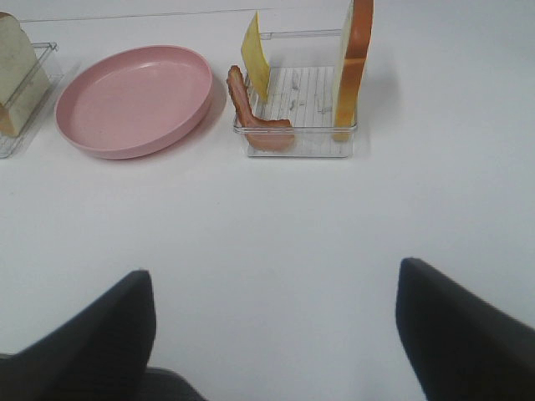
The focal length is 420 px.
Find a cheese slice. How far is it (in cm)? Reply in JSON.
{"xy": [257, 66], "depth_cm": 53.1}
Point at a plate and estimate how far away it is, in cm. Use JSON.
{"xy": [144, 96], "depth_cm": 57.3}
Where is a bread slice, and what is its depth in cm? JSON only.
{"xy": [17, 54], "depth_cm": 54.6}
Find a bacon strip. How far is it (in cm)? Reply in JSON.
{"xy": [277, 142], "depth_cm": 46.3}
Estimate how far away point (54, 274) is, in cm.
41.3
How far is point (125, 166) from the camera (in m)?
0.498
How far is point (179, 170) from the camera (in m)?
0.485
